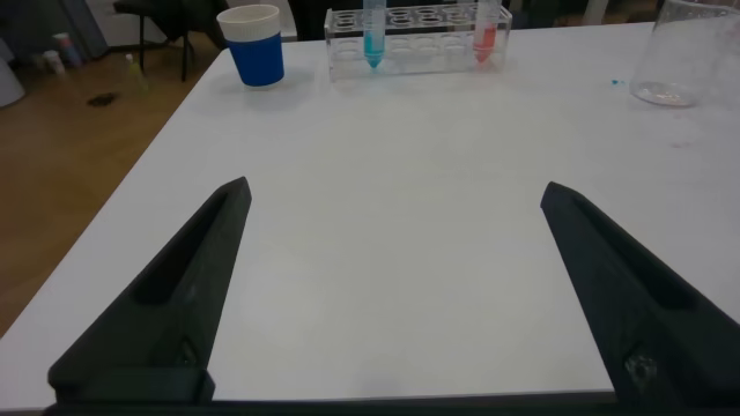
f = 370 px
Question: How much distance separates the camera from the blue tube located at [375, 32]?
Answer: That's 0.472 m.

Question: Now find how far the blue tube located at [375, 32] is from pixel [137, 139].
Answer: ~1.744 m

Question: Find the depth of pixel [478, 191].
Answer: Somewhere near 0.334 m.

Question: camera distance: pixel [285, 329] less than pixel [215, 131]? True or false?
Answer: true

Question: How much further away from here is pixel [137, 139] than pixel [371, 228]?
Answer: 1.498 m.

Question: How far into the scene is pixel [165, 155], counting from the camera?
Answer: The depth is 0.400 m.

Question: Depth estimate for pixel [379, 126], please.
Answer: 0.422 m, roughly.

